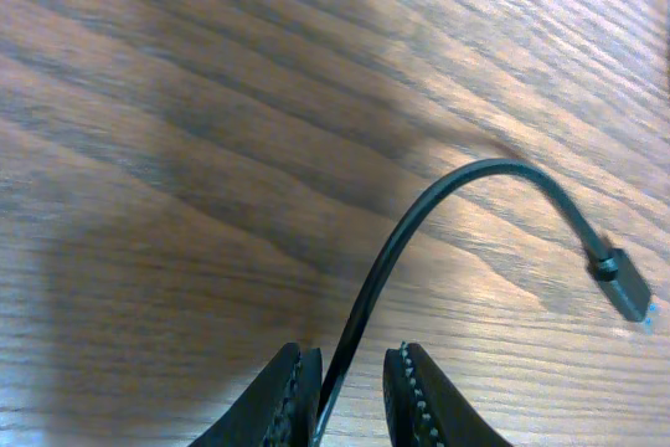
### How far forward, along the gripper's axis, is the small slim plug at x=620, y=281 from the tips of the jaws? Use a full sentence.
Along the gripper's pointing direction, the small slim plug at x=620, y=281 lies ahead of the fingertips by 5.4 cm.

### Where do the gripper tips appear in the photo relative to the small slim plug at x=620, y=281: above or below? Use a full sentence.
In the photo, the gripper tips are below the small slim plug at x=620, y=281.

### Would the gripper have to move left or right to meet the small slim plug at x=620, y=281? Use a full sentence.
To center on the small slim plug at x=620, y=281, the arm must translate right.

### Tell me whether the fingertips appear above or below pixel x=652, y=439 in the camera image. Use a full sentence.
In the camera image, the fingertips are above pixel x=652, y=439.

